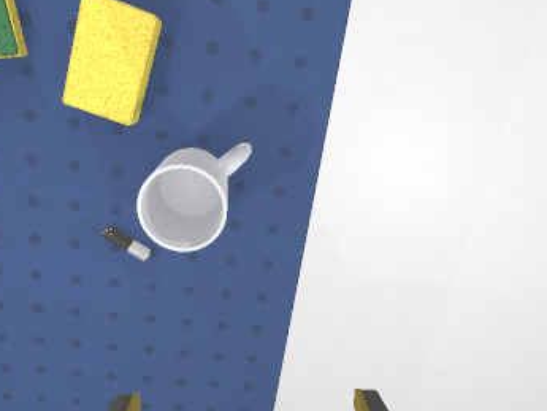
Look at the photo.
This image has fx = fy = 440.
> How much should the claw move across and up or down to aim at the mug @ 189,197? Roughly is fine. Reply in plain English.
Shift 6 cm to the left and 2 cm up.
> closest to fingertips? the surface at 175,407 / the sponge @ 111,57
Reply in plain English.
That would be the sponge @ 111,57.
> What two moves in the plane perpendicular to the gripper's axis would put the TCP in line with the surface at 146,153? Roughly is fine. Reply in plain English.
About 10 cm to the left and 6 cm up.
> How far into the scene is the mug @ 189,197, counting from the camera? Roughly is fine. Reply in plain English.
About 45 cm.
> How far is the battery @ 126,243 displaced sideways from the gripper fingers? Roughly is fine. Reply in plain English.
Roughly 12 cm to the left for the battery @ 126,243.
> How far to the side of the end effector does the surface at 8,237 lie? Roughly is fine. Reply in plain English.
Estimate: 25 cm to the left.
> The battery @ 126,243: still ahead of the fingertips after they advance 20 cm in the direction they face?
yes
